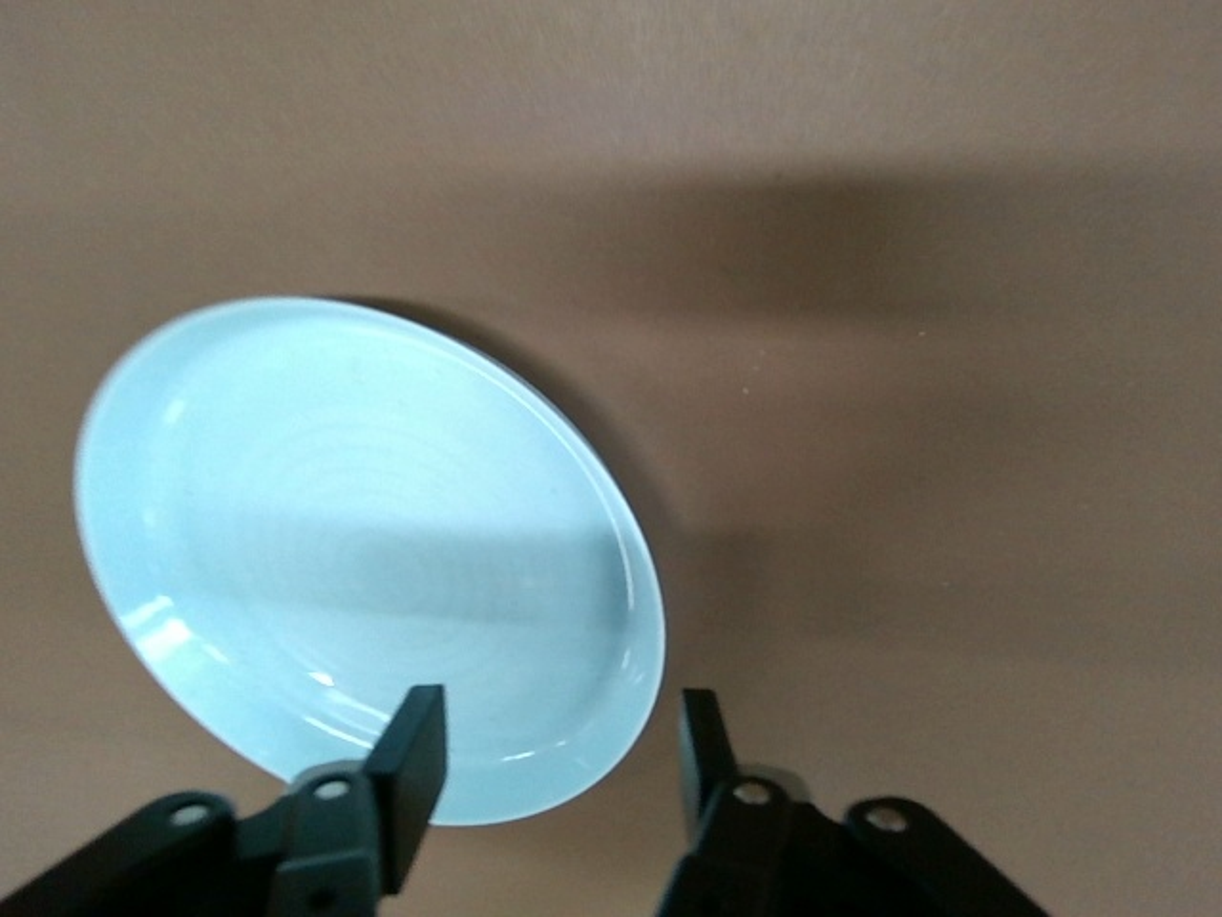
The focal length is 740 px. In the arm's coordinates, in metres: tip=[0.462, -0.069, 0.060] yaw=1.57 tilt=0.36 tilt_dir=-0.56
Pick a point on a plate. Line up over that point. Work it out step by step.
Plate: pixel (337, 514)
Going straight down, the gripper lands at: (618, 578)
Offset right in the picture ≈ -0.090 m
Offset up in the picture ≈ 0.012 m
Picture right, in the arm's axes = (cos(yaw), sin(yaw)) = (cos(1.57), sin(1.57)) = (0.001, 1.000)
Picture up, in the arm's axes = (-sin(yaw), cos(yaw)) = (-1.000, 0.001)
Move = offset right × picture right + offset up × picture up = -0.090 × (0.001, 1.000) + 0.012 × (-1.000, 0.001) = (-0.012, -0.090) m
Goal = tip + move = (0.462, -0.069) + (-0.012, -0.090) = (0.450, -0.159) m
Length of the move = √((-0.012)² + (-0.090)²) = 0.091 m
Lined up to begin with (within 0.02 m)? 0.091 ≥ 0.02, so no
